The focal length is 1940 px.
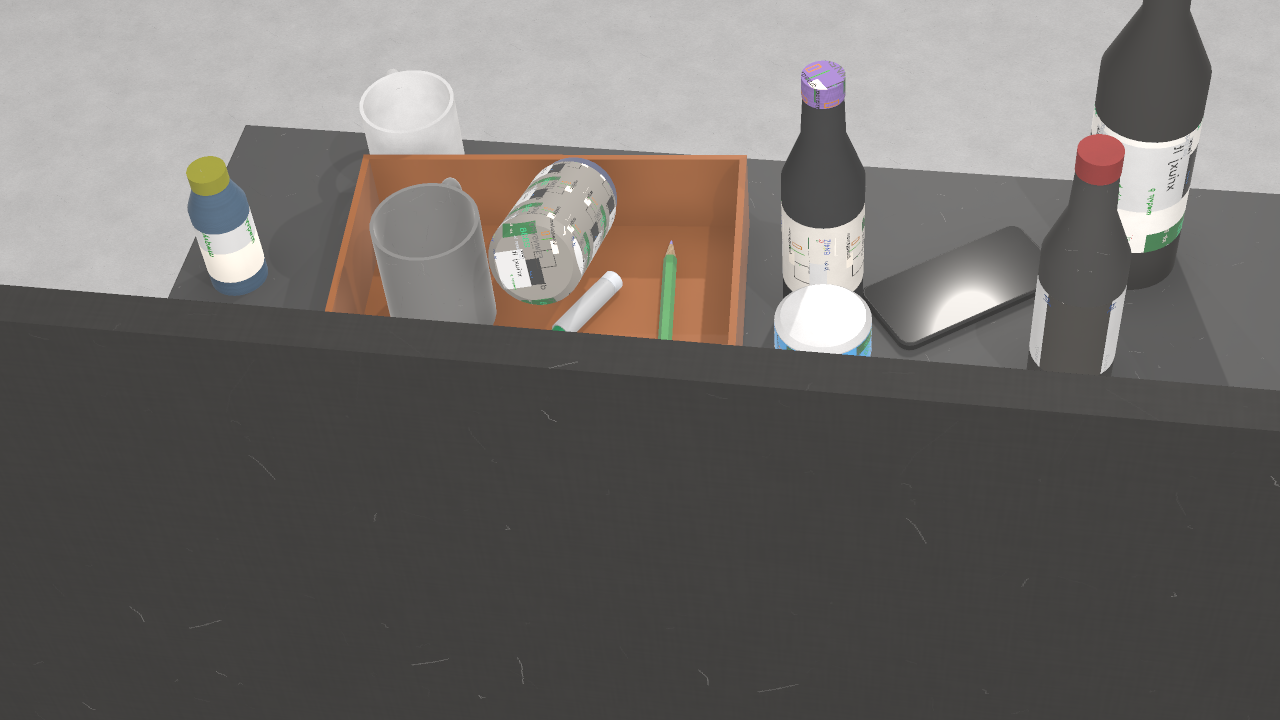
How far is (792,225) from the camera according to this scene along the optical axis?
1.389 meters

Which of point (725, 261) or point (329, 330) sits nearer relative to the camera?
point (329, 330)

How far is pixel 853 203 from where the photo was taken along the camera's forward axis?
53.90 inches

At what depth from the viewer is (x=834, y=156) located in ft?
4.406

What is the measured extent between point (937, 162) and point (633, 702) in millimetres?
1820

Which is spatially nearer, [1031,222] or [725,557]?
[725,557]

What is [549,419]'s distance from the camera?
2.588ft

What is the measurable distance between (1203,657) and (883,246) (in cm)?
72.2

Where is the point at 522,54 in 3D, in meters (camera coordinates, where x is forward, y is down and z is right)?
(2.877, -0.452, -0.174)

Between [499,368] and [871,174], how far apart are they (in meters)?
0.856

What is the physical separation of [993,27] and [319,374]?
86.87 inches

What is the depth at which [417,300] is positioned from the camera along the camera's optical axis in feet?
4.694

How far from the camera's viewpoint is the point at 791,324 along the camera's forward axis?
130.9 cm

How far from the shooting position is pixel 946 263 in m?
1.493

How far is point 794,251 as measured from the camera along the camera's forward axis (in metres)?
1.408

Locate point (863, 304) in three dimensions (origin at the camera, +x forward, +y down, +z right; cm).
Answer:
(131.7, -3.8, 15.1)

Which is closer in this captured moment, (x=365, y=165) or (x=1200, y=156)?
(x=365, y=165)
